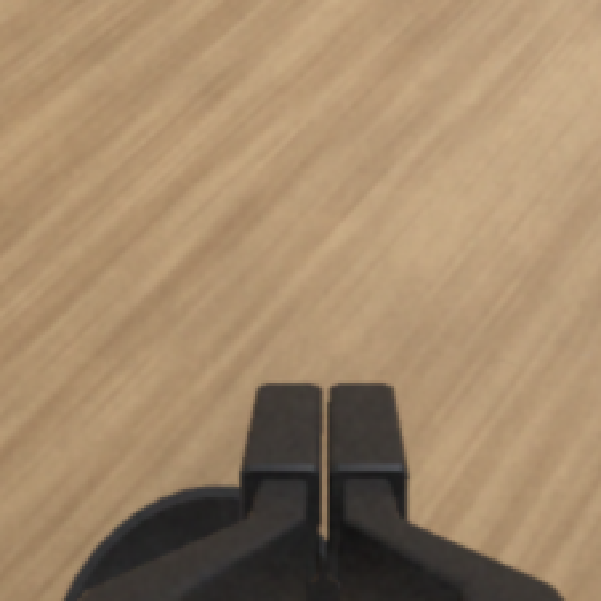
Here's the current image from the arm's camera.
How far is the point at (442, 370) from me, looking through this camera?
approx. 10.2 inches
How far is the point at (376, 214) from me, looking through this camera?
approx. 11.0 inches
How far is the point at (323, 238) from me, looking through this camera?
approx. 11.0 inches
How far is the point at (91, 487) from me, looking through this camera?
approx. 10.1 inches
